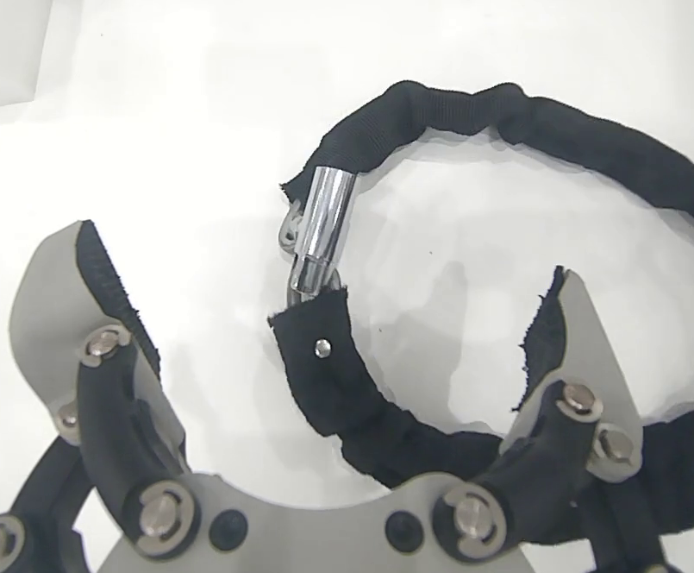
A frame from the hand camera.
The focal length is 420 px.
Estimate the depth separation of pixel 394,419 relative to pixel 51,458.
0.080 m
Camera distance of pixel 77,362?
0.084 m
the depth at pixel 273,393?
0.182 m
